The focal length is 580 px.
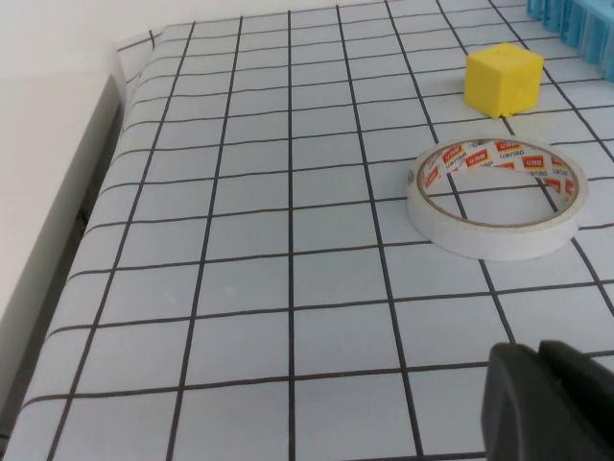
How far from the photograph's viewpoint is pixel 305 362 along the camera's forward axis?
26.9 cm

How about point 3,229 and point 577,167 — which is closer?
point 577,167

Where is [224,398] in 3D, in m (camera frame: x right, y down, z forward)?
(-0.038, 0.071, 0.259)

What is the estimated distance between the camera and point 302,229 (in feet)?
1.128

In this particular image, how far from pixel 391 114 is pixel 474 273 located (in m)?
0.177

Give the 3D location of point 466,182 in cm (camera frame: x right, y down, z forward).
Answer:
(9.7, -3.3, 35.9)

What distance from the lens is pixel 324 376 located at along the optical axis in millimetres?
262

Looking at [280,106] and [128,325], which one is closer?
[128,325]

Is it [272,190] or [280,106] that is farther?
[280,106]

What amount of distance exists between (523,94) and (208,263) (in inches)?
9.76

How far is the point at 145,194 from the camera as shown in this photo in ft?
1.278

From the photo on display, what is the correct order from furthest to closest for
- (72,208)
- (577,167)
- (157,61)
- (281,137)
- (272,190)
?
1. (157,61)
2. (72,208)
3. (281,137)
4. (272,190)
5. (577,167)

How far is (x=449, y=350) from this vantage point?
26.6 centimetres

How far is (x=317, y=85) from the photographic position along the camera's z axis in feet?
1.606

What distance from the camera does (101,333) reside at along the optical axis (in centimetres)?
29.6

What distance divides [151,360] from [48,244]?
222mm

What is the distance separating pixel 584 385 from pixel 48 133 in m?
0.576

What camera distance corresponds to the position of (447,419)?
0.240 metres

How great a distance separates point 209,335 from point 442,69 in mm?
316

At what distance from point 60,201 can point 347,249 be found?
28.3cm

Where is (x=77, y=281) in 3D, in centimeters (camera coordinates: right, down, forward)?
(-13.0, 2.5, 33.0)

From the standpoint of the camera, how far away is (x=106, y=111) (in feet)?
2.082

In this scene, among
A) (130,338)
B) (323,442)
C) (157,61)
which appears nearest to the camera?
(323,442)
